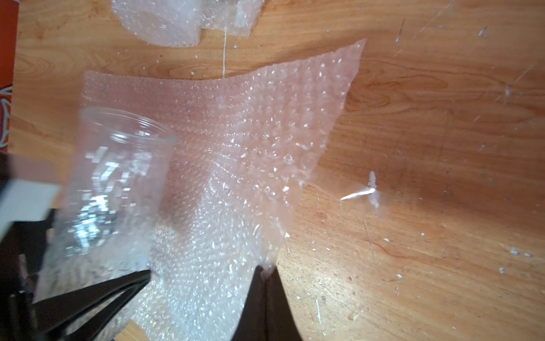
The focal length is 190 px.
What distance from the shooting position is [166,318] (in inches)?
9.04

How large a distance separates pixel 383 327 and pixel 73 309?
23.7cm

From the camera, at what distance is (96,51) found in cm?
30.6

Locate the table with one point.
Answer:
[413,118]

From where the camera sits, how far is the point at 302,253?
18.2cm

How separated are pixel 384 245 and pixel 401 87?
0.396ft

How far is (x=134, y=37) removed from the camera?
10.72 inches

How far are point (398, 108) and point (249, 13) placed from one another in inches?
6.28

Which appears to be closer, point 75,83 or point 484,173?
point 484,173

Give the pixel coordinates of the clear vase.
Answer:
(118, 165)

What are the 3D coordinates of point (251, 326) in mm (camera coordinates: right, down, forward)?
(-5, 48, 61)

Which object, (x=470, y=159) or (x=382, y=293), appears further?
(x=382, y=293)

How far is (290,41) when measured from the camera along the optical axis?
18.7cm

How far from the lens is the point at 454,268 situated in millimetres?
141

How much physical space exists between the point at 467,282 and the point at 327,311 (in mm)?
107

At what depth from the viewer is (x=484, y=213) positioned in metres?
0.135

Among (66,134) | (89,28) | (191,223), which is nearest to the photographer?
(191,223)

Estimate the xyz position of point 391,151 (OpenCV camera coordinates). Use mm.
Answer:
(102, -12, 156)

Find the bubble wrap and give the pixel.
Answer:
(236, 148)

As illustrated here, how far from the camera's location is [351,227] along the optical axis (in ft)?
0.546
